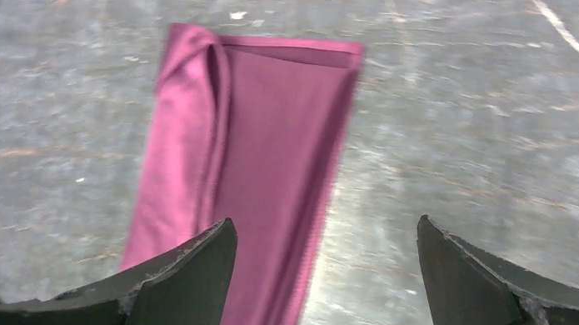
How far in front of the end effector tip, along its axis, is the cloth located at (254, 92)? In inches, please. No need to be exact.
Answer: 6 inches ahead.
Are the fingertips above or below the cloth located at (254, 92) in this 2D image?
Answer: In the 2D image, the fingertips are below the cloth located at (254, 92).
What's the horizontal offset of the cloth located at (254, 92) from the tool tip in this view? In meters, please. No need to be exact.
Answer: About 0.06 meters left, I think.
